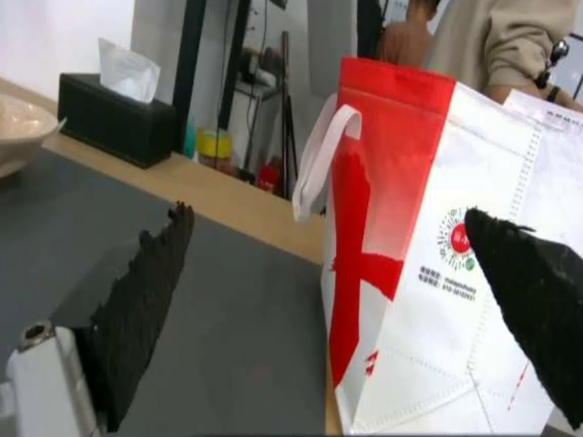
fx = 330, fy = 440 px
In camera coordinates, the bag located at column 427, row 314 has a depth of 31.6 centimeters.
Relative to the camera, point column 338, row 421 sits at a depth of 38.8 centimeters.
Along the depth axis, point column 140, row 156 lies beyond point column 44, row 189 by 17.9 centimeters.
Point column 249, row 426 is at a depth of 35.3 centimeters.
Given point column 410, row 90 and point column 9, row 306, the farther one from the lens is point column 9, row 306.
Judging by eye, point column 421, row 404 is 34.2 centimeters from the camera.
